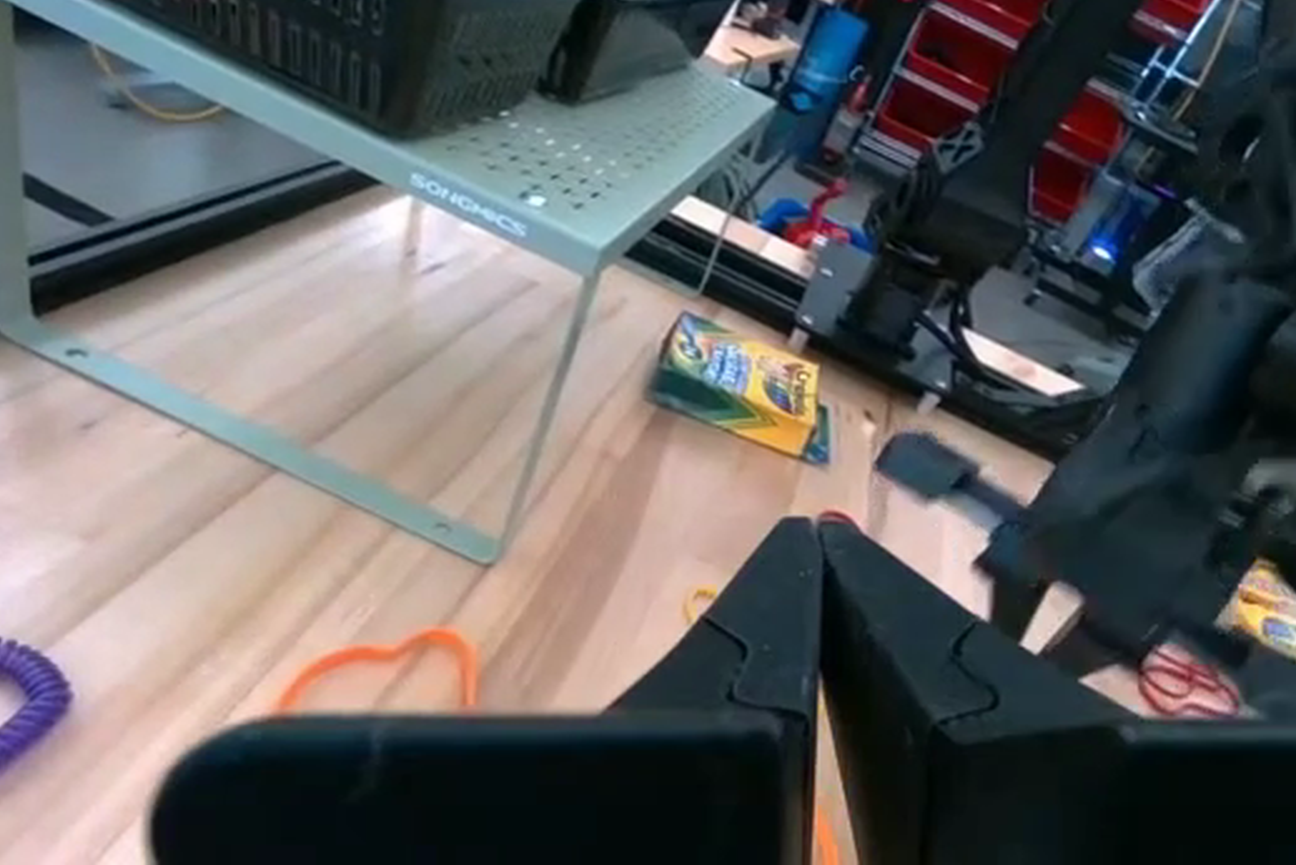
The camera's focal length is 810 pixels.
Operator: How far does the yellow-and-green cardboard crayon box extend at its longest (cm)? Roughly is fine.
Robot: 11
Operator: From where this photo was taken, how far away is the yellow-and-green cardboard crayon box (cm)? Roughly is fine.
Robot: 48
